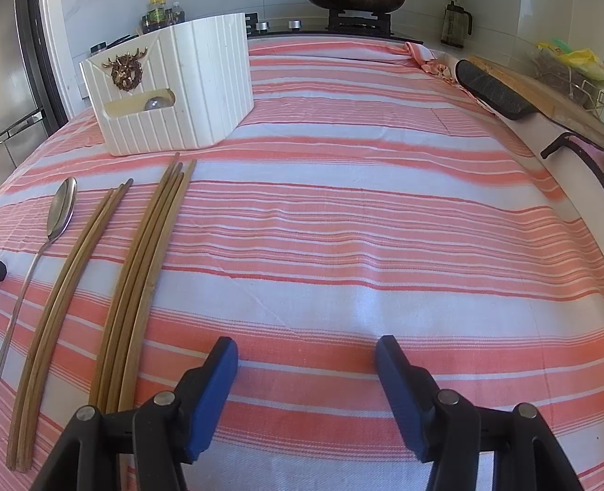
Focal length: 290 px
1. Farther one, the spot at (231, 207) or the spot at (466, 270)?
the spot at (231, 207)
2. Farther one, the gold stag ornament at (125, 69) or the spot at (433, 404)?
the gold stag ornament at (125, 69)
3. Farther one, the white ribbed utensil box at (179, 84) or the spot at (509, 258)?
the white ribbed utensil box at (179, 84)
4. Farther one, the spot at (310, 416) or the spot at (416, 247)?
the spot at (416, 247)
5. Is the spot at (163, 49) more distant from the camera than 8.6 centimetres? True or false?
true
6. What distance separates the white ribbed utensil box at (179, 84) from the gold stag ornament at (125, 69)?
~5.9 centimetres
